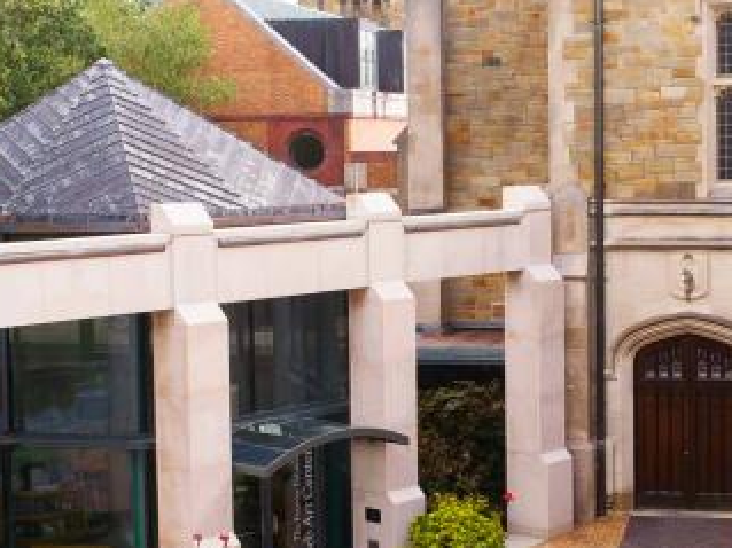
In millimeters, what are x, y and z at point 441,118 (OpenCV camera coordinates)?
(1261, -2607, 31576)

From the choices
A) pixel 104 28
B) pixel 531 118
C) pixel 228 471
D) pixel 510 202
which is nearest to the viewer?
pixel 228 471

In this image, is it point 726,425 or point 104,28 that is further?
point 104,28

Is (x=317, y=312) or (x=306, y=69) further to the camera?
(x=306, y=69)

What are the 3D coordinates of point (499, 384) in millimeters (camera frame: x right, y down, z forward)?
(1973, 1637, 28088)

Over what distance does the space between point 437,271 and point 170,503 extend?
5575mm

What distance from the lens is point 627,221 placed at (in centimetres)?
2655

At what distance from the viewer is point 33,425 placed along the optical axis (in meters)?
21.9

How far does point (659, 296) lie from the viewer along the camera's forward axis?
1046 inches

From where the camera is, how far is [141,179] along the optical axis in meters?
22.5

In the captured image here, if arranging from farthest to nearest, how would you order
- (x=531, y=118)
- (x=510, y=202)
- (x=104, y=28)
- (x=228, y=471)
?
1. (x=104, y=28)
2. (x=531, y=118)
3. (x=510, y=202)
4. (x=228, y=471)

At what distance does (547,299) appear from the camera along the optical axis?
25.9 m

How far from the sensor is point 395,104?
62.7 m

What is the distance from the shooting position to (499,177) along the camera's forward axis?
31.7 metres

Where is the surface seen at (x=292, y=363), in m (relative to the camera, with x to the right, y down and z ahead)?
(-0.94, 1.15, 24.12)

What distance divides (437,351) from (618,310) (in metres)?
3.52

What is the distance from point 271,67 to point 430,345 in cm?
2873

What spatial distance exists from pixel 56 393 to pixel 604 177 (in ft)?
29.1

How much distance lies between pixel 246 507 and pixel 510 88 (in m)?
11.1

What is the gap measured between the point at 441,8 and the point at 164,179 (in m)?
10.1

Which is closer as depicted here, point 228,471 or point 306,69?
point 228,471

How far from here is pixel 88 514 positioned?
21.8m

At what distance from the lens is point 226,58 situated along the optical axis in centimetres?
5772
